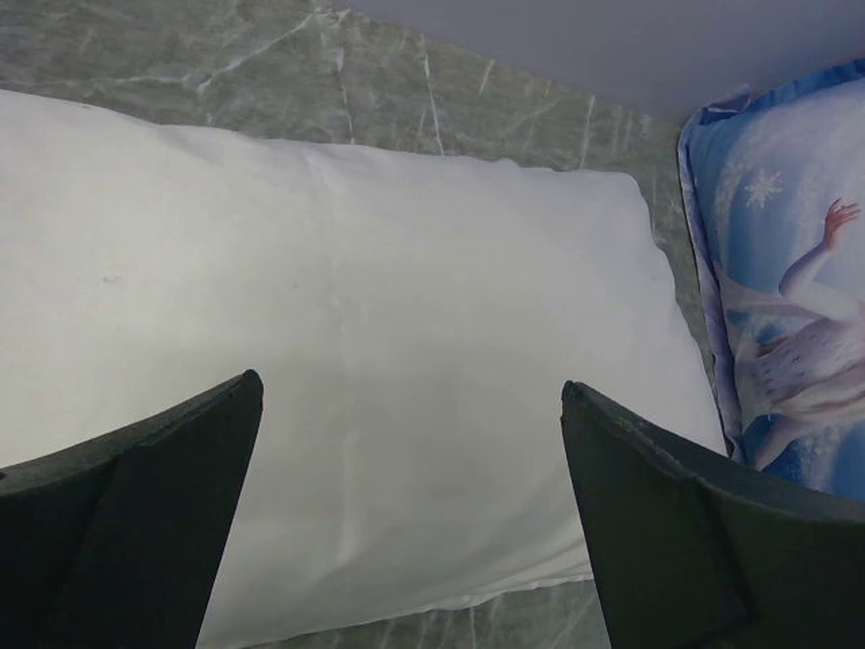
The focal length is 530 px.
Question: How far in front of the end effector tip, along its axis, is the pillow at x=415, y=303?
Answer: Still 0.100 m.

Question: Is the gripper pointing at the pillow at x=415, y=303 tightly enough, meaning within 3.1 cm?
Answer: no

